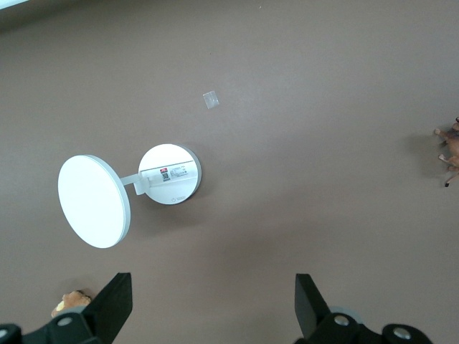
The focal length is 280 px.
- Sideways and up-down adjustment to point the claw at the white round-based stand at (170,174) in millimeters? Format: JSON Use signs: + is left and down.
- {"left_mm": 109, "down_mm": -30}
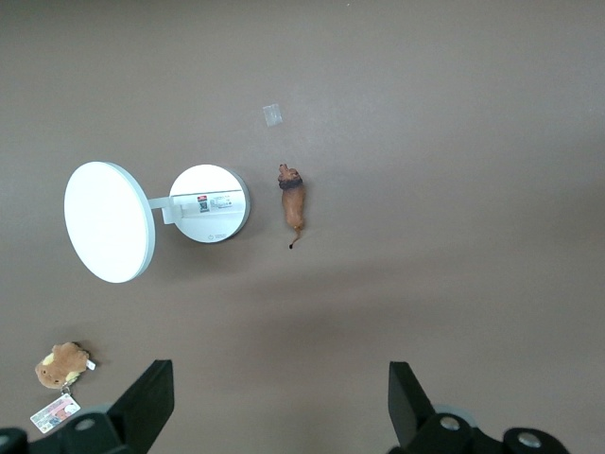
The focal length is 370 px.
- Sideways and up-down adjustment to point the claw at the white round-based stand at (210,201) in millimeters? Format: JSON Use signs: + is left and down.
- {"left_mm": 134, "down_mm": -72}
